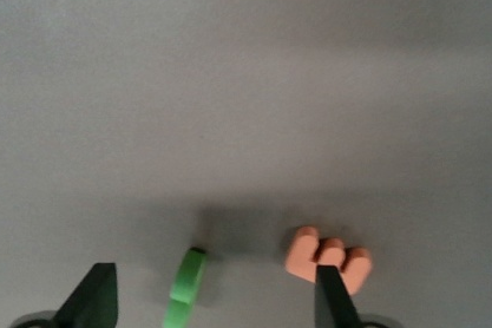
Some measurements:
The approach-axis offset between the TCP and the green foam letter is 2 cm.
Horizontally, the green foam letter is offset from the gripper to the left.
